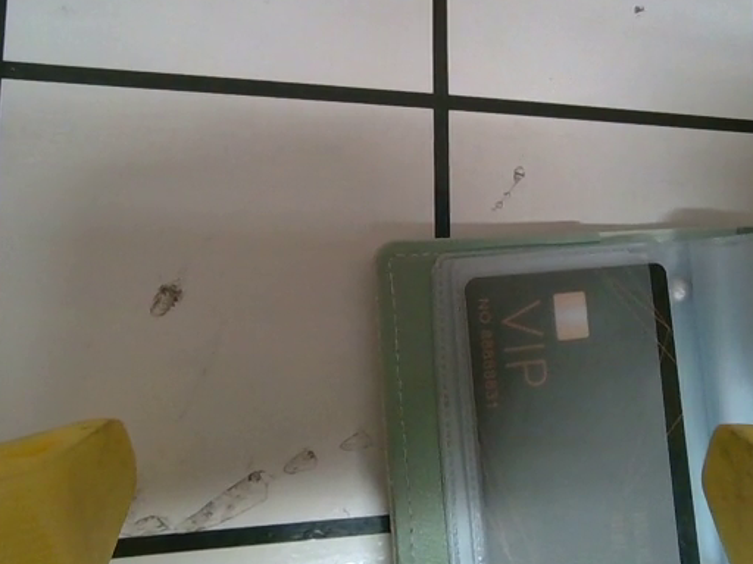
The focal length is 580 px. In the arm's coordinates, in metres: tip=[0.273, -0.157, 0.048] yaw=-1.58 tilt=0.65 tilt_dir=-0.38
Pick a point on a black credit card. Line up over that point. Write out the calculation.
Black credit card: at (587, 507)
Spot straight below the gripper: (375, 415)
Error right in the image ≈ 0.049 m
Error up in the image ≈ -0.023 m
Image right, in the arm's axes = (cos(yaw), sin(yaw)) = (cos(-1.58), sin(-1.58)) = (-0.009, -1.000)
Image up, in the arm's axes = (-sin(yaw), cos(yaw)) = (1.000, -0.009)
Move = error right × image right + error up × image up = 0.049 × (-0.009, -1.000) + (-0.023) × (1.000, -0.009) = (-0.023, -0.049) m
New position = tip + move = (0.273, -0.157) + (-0.023, -0.049) = (0.250, -0.206) m
Length of the move = √((-0.023)² + (-0.049)²) = 0.054 m
Lined up to begin with (within 0.02 m)? 0.054 ≥ 0.02, so no
